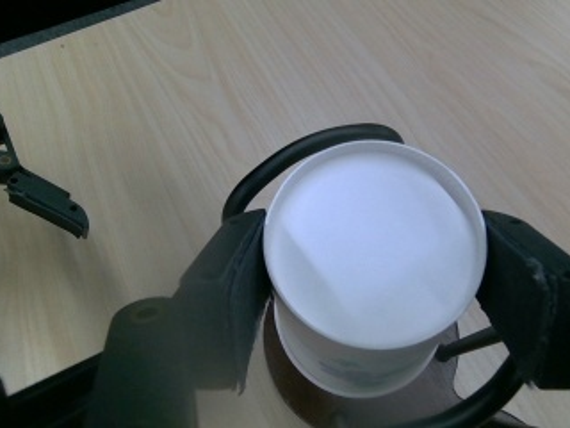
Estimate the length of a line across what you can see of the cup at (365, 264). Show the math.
Actual span ≈ 4.7 cm
Opposite edges: (273, 200), (450, 323)
Span in the image = √((450 - 273)² + (323 - 200)²) = 216 px
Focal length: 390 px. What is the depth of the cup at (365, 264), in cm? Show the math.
Distance from the camera = focal length · actual span / span in the image = 390 · 4.7 / 216 = 8.5 cm
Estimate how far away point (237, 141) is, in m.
0.280
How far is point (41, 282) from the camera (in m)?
0.237
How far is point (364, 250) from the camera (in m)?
0.087
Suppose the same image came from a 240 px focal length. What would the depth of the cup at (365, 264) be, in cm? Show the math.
Distance from the camera = focal length · actual span / span in the image = 240 · 4.7 / 216 = 5.2 cm
